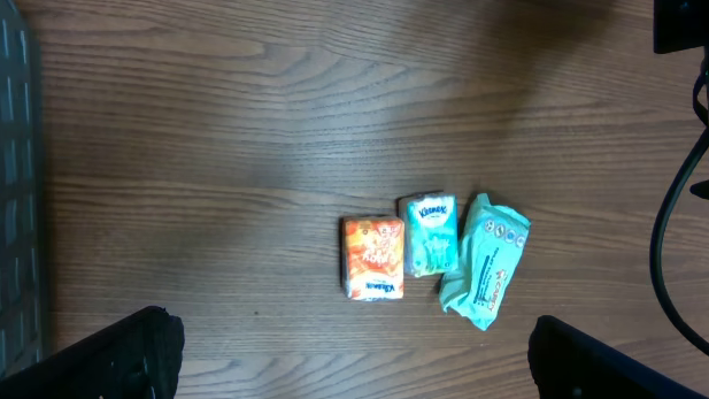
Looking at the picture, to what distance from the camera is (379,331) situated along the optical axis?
379mm

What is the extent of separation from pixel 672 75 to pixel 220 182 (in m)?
0.51

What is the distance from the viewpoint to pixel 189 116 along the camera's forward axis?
0.995ft

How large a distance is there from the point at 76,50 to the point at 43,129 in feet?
0.21

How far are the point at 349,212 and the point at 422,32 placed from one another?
0.587ft

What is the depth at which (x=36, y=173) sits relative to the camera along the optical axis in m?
0.26

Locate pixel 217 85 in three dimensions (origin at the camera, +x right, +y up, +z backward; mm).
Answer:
(-112, 93, -305)

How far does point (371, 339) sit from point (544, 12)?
0.37 metres

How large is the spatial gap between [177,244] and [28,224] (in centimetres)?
9.9

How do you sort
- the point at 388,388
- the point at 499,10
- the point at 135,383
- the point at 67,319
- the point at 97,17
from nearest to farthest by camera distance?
the point at 135,383, the point at 97,17, the point at 67,319, the point at 499,10, the point at 388,388

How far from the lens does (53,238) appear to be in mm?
291

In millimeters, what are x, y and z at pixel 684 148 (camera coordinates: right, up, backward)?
(401, 61, -449)

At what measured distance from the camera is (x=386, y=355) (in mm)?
385

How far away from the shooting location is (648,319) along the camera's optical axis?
47.6 cm

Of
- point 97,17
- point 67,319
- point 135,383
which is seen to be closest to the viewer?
point 135,383

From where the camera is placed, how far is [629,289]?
1.508 feet

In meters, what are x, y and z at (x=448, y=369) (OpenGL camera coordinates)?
(0.103, -0.187, -0.408)

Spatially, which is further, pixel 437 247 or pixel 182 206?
pixel 437 247

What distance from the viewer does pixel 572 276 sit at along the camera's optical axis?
0.43 metres

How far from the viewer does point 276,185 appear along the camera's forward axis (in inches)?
12.99

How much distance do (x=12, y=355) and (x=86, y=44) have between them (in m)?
0.22

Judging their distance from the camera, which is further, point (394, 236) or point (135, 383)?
point (394, 236)

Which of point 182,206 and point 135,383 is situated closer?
point 135,383
